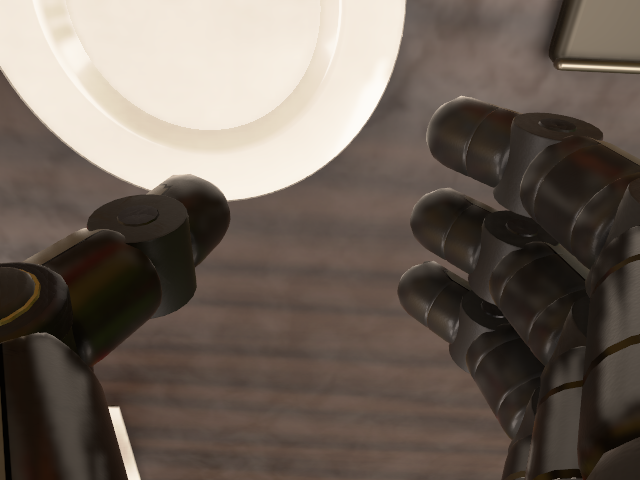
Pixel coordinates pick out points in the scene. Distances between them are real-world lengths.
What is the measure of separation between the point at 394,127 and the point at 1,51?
261 mm

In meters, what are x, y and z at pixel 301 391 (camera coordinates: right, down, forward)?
(-0.020, 0.161, 0.505)

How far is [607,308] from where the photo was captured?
7.0 cm

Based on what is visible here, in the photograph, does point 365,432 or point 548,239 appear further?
point 365,432

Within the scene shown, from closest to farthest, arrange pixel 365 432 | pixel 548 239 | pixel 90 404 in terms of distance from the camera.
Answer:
pixel 90 404 → pixel 548 239 → pixel 365 432

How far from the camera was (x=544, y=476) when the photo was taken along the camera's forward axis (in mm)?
79

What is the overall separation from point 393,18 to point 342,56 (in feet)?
0.124

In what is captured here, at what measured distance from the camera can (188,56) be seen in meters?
0.312

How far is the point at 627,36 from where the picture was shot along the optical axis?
29.3 cm

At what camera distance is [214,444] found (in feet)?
1.828

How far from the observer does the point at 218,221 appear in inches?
5.76

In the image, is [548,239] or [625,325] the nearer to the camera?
[625,325]

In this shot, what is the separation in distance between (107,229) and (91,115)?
0.790 feet

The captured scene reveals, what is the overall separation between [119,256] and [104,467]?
0.053 m

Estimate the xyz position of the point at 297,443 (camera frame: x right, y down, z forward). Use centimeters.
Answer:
(-2.6, 23.8, 55.6)

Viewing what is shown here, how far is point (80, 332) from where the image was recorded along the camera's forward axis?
10.3 centimetres

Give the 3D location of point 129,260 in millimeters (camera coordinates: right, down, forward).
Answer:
(-46, 5, 115)

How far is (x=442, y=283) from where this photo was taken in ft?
0.535

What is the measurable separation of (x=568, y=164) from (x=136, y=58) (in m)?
0.291

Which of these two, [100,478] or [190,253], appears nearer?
[100,478]

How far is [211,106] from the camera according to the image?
0.331 m

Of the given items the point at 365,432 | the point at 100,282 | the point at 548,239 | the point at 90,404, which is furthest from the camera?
the point at 365,432

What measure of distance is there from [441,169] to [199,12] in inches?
7.90
